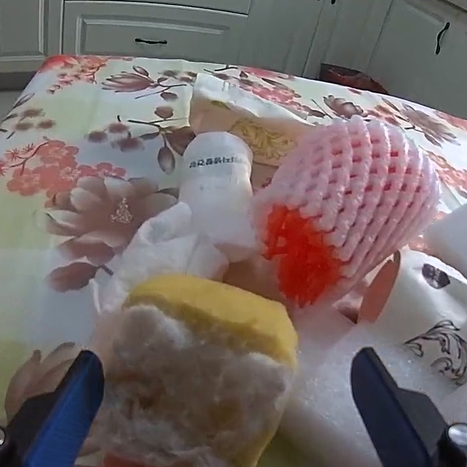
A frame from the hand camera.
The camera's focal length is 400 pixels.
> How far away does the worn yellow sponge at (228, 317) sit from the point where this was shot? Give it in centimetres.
11.4 cm
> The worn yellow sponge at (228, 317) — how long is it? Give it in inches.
2.0 in
